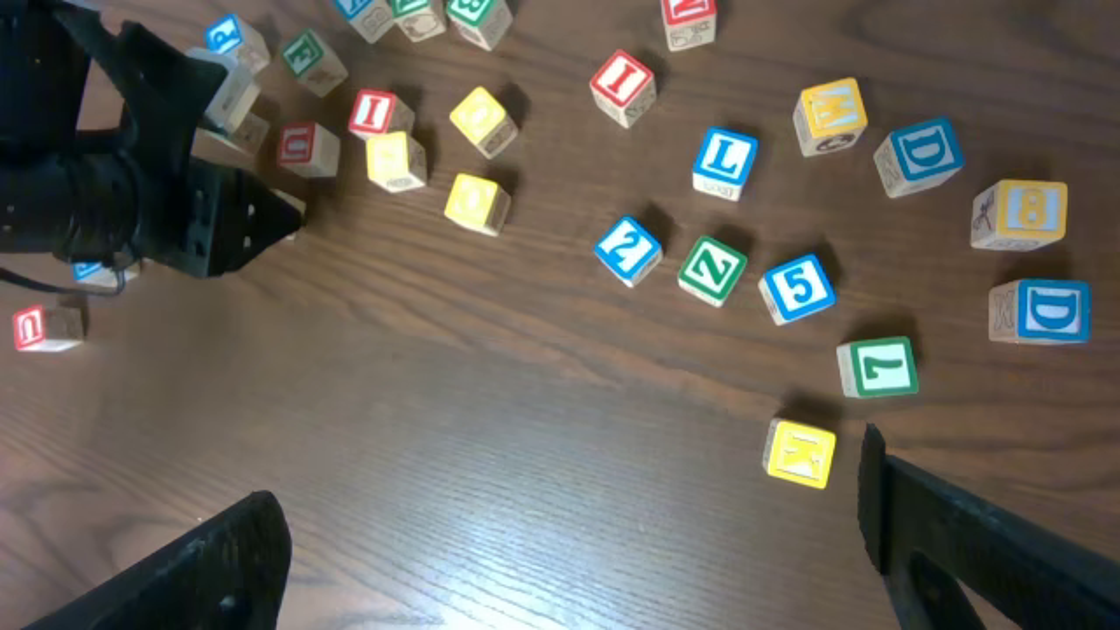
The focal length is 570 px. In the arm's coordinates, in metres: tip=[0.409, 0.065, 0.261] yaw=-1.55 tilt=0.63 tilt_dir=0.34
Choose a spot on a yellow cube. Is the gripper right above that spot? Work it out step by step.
Yellow cube: pixel (798, 452)
Going straight down, the gripper lands at: (652, 438)
Error right in the picture ≈ 0.080 m
Error up in the picture ≈ -0.005 m
Picture right, in the arm's axes = (cos(yaw), sin(yaw)) = (cos(-1.55), sin(-1.55)) = (0.021, -1.000)
Picture up, in the arm's axes = (-sin(yaw), cos(yaw)) = (1.000, 0.021)
Move = error right × picture right + error up × picture up = 0.080 × (0.021, -1.000) + (-0.005) × (1.000, 0.021) = (-0.003, -0.080) m
Target = tip + move = (0.409, 0.065) + (-0.003, -0.080) = (0.406, -0.015) m
Length of the move = √((-0.003)² + (-0.080)²) = 0.080 m
Lined up (within 0.02 m)? 0.080 ≥ 0.02, so no
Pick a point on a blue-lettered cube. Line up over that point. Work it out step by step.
Blue-lettered cube: pixel (627, 251)
Going straight down, the gripper lands at: (652, 438)
Error right in the picture ≈ -0.010 m
Error up in the picture ≈ 0.110 m
Picture right, in the arm's axes = (cos(yaw), sin(yaw)) = (cos(-1.55), sin(-1.55)) = (0.021, -1.000)
Picture up, in the arm's axes = (-sin(yaw), cos(yaw)) = (1.000, 0.021)
Move = error right × picture right + error up × picture up = -0.010 × (0.021, -1.000) + 0.110 × (1.000, 0.021) = (0.110, 0.012) m
Target = tip + move = (0.409, 0.065) + (0.110, 0.012) = (0.519, 0.077) m
Length of the move = √(0.110² + 0.012²) = 0.111 m
Lined up before moving (within 0.02 m)? 0.111 ≥ 0.02, so no
